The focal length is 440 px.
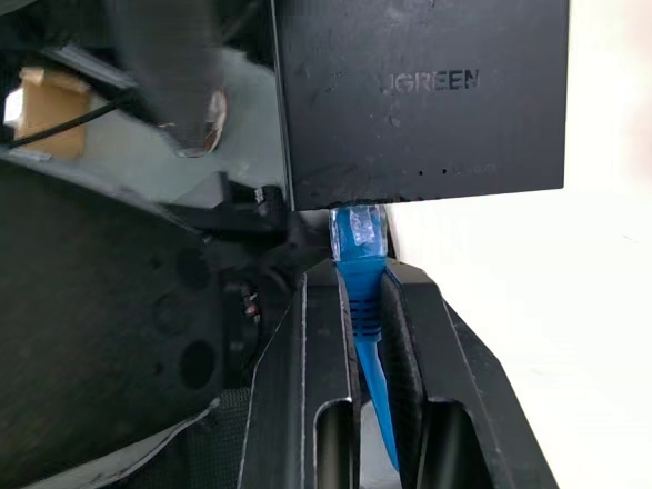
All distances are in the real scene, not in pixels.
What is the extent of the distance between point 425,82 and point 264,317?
0.256m

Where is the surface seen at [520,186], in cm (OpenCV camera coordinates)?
(4.0, -1.2, 9.0)

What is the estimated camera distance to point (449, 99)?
0.085m

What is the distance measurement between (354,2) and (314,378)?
0.066 metres

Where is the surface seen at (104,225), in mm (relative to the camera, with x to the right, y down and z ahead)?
(-121, -11, 238)

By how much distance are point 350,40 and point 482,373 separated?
0.062 metres

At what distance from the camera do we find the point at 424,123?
0.085 m

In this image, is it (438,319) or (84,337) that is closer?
(438,319)

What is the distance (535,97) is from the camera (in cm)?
8.7

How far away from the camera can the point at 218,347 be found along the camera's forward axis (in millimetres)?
274

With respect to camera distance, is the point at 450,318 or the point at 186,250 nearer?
the point at 450,318

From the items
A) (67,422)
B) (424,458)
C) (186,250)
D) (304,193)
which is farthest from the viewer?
(186,250)

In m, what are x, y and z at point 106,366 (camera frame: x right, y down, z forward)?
(-0.112, 0.062, 0.220)

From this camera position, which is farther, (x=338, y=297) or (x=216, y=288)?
(x=216, y=288)

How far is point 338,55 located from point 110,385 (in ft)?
0.683

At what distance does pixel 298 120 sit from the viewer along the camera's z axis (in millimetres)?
83

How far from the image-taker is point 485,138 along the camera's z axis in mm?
87

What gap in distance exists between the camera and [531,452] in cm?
5.6

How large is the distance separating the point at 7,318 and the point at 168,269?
8.3cm

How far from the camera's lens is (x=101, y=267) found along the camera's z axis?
9.05 inches

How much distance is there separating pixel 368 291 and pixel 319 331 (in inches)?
1.13

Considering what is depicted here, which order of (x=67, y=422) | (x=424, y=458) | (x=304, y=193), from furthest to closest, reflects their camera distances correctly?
1. (x=67, y=422)
2. (x=304, y=193)
3. (x=424, y=458)

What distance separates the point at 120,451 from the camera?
226mm
